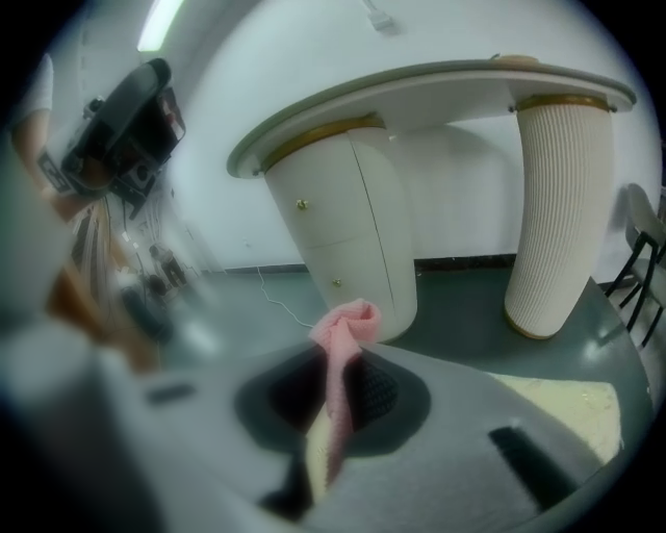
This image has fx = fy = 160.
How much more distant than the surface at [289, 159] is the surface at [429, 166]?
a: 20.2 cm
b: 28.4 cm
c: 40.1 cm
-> b
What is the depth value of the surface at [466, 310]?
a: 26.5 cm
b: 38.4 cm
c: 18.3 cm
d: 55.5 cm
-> d
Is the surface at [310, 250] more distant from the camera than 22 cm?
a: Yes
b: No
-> a
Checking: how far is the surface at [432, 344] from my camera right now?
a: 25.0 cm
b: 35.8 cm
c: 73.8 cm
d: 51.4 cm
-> d
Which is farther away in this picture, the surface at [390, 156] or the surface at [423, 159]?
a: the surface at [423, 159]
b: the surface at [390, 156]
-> a
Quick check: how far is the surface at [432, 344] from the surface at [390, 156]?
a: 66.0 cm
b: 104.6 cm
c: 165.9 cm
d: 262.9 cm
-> a
